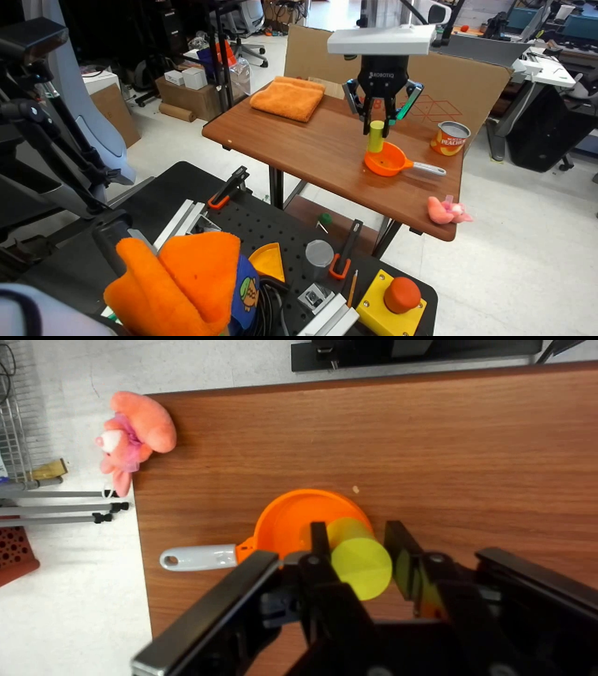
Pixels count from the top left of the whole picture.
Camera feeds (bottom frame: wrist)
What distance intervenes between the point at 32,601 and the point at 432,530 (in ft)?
5.413

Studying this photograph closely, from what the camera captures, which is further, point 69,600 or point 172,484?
point 69,600

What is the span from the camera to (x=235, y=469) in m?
0.280

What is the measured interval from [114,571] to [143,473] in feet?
3.711

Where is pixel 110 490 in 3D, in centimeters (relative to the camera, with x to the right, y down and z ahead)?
(-64.6, -6.4, 116.9)

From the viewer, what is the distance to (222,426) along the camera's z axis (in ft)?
0.898

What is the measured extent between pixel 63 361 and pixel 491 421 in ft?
4.407

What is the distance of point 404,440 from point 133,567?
122.7cm

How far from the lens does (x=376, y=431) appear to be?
25.0 centimetres

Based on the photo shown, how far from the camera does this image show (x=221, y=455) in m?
0.279

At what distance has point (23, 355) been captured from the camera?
115.0 cm

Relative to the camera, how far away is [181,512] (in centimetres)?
30.0

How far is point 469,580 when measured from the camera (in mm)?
116

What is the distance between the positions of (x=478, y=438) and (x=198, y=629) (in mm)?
226

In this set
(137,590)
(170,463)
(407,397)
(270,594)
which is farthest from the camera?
(137,590)

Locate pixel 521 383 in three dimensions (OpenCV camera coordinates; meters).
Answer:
(0.146, -0.083, 0.225)

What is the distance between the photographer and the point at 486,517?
248 mm

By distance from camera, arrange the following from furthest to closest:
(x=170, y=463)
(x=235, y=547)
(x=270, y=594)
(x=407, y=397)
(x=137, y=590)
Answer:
(x=137, y=590), (x=170, y=463), (x=235, y=547), (x=407, y=397), (x=270, y=594)

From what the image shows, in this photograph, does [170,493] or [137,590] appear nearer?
[170,493]

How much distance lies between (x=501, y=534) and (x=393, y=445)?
0.102m

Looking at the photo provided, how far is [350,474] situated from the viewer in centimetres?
26.1

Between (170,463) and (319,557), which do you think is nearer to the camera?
(319,557)

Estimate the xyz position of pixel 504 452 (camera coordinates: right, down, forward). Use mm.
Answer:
(141, -39, 236)
